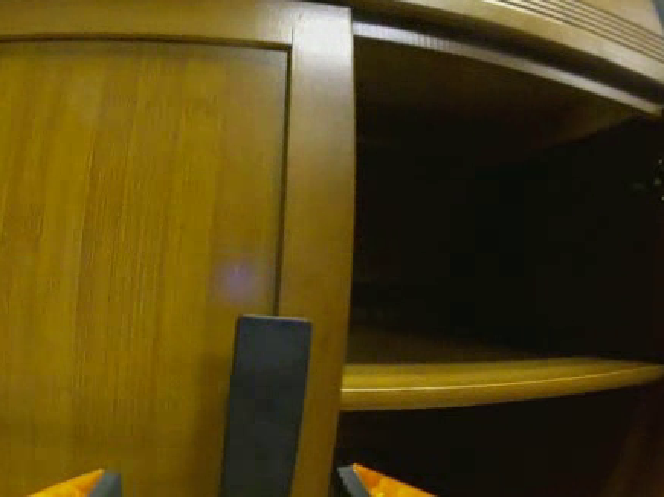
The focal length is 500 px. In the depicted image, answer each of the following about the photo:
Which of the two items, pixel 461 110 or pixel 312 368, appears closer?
pixel 312 368

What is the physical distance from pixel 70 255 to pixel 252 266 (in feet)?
0.278

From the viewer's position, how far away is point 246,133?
22.2 cm

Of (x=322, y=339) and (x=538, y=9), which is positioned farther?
(x=538, y=9)

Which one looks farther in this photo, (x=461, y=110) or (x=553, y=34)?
(x=461, y=110)

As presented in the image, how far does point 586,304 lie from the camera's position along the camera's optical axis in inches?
15.70

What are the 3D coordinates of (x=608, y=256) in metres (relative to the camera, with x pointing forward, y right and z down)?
(0.376, 0.242, 0.008)

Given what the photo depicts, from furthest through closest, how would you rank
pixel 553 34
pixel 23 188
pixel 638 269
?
1. pixel 638 269
2. pixel 553 34
3. pixel 23 188

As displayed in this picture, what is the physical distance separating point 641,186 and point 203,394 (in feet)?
1.179

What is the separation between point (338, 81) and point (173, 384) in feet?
0.611

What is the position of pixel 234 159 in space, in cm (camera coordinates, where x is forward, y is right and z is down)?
(22.1, -4.5, -4.8)

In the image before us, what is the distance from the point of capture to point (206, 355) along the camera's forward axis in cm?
21.5

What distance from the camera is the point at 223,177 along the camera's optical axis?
0.219m

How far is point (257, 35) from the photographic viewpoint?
0.728 ft

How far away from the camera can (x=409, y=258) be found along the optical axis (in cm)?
59.5

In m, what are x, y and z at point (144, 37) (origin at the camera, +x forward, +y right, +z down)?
(0.207, -0.088, -0.120)

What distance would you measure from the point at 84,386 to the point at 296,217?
0.136m

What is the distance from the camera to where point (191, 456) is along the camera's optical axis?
0.692 ft

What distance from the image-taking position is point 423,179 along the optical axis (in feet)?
1.902

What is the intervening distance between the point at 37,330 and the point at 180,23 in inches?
7.30

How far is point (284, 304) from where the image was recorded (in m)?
0.224

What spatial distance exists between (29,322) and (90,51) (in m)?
0.155

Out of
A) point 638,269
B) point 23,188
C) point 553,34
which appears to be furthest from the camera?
point 638,269
